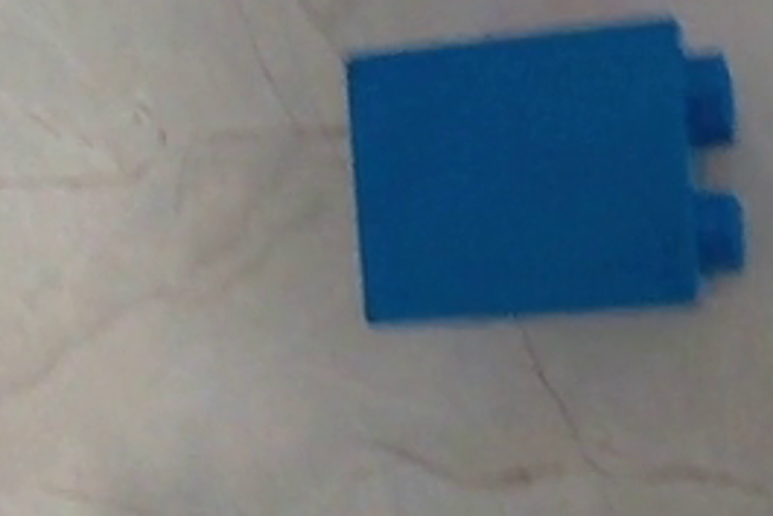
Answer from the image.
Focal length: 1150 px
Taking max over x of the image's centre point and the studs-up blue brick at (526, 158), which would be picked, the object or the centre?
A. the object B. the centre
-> A. the object
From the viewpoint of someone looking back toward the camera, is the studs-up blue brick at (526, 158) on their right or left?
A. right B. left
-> B. left
